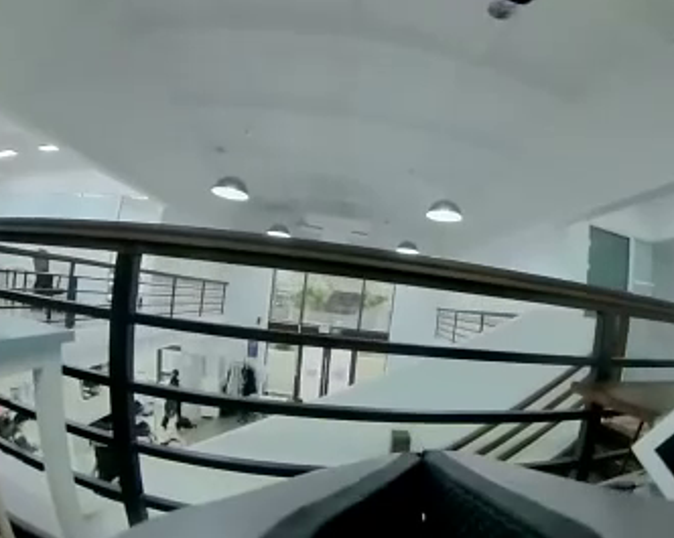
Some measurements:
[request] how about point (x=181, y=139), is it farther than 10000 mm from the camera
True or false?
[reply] false
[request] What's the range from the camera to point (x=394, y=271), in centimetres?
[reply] 70.7 cm
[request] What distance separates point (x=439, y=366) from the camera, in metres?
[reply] 2.159 m
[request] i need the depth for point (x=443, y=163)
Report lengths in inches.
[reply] 194.9 in
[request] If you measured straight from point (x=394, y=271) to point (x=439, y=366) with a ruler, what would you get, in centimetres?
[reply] 175.2 cm
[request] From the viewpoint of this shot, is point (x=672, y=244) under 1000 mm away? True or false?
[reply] false
